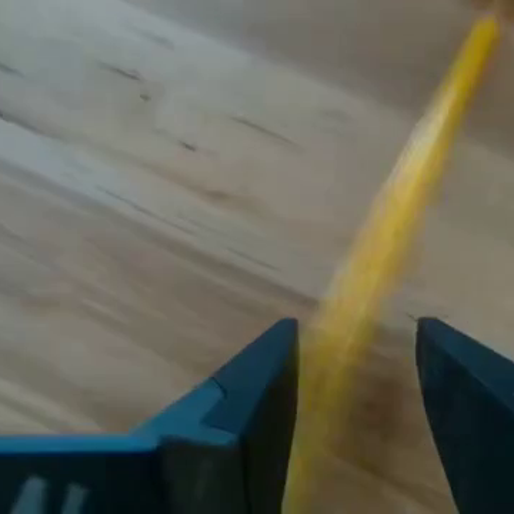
(1) In which direction and by how much should the end effector translate sideways to align with the yellow pencil @ x=337, y=334, in cm?
Solution: 0.6cm to the left
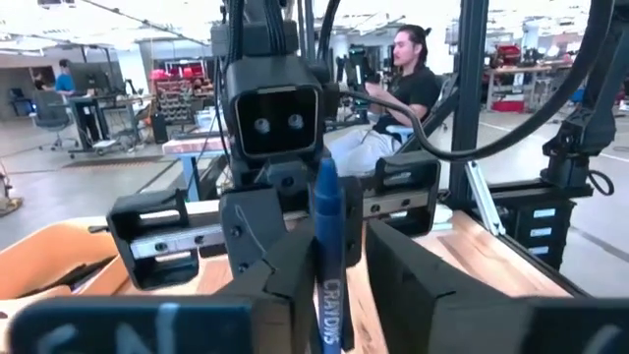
(2) In which direction and by how much should the end effector translate sideways to align with the pen @ x=328, y=212, in cm?
Solution: 0.7cm to the left
